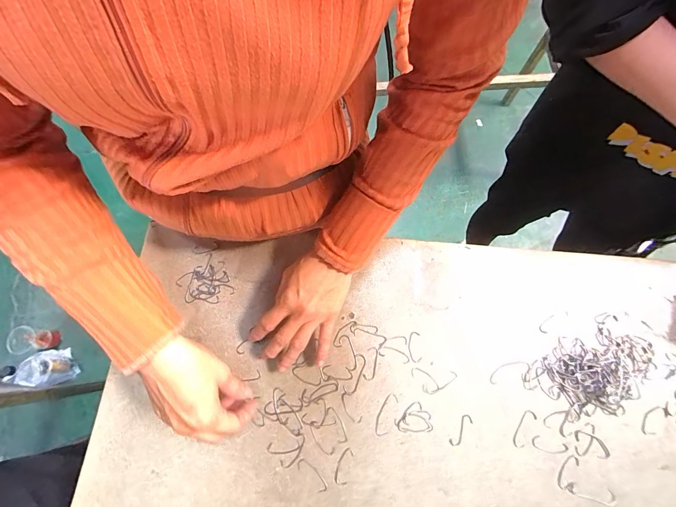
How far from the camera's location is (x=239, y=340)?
39.3 centimetres

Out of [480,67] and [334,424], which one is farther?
[334,424]

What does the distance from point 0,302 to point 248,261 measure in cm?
157.5

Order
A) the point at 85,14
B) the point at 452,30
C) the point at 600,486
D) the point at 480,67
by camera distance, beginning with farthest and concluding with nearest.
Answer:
the point at 600,486
the point at 480,67
the point at 452,30
the point at 85,14

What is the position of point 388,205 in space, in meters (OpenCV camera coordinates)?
(0.051, -0.049, 0.315)

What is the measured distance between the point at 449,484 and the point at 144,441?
0.352m

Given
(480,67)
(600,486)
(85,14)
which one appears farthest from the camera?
(600,486)

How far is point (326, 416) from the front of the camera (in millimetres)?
365

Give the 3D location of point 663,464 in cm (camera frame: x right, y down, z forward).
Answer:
(36.7, 23.8, 35.1)

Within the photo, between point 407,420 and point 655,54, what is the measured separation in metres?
0.475

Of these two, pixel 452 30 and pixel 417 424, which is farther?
pixel 417 424

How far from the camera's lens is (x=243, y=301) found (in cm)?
40.5

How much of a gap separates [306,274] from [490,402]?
26.2 centimetres

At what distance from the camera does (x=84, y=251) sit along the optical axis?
0.804ft

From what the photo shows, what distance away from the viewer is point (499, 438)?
35.4 centimetres

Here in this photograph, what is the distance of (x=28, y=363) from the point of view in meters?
1.068

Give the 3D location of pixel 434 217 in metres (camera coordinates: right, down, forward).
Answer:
(0.417, -0.154, 1.348)

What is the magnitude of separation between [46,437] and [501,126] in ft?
7.489

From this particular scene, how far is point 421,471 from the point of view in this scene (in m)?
0.348

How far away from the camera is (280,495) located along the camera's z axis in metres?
0.345

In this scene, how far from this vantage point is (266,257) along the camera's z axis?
1.375 ft

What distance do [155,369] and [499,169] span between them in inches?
59.14

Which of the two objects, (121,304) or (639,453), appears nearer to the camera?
(121,304)
